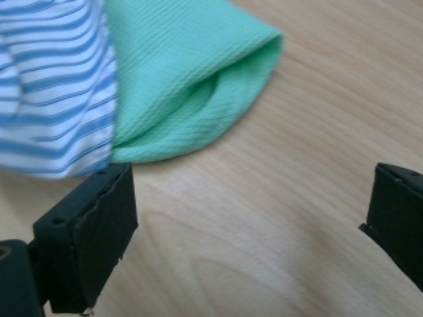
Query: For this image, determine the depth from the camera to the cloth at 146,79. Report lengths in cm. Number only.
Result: 13.6
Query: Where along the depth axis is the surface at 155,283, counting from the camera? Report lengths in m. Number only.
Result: 0.109
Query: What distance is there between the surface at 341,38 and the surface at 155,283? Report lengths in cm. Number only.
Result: 16.7
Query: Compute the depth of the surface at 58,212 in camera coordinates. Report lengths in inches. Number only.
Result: 2.6
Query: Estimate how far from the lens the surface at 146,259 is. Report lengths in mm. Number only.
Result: 113
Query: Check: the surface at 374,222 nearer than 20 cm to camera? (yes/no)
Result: Yes
